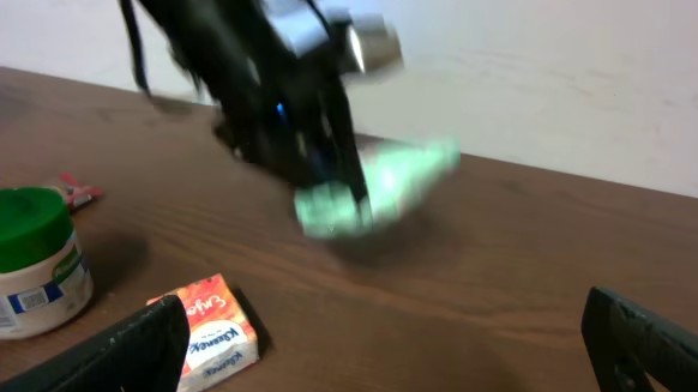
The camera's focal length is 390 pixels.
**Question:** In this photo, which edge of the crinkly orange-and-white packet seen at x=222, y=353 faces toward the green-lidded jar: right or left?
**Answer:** left

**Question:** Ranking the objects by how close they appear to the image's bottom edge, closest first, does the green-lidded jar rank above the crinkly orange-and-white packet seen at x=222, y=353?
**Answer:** no

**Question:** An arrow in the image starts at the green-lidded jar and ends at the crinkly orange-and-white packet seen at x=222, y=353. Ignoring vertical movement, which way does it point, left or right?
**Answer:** right

